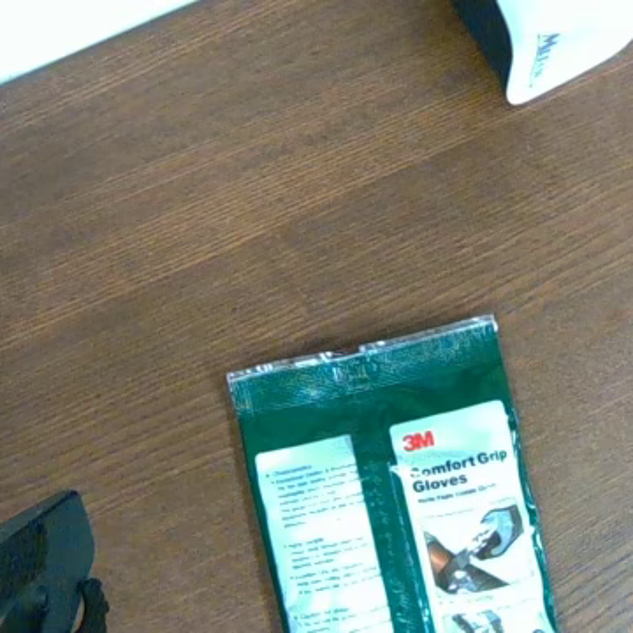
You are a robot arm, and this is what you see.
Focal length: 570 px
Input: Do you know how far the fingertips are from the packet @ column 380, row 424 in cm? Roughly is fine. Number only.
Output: 20
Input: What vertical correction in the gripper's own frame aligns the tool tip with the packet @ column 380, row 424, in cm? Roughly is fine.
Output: 11 down
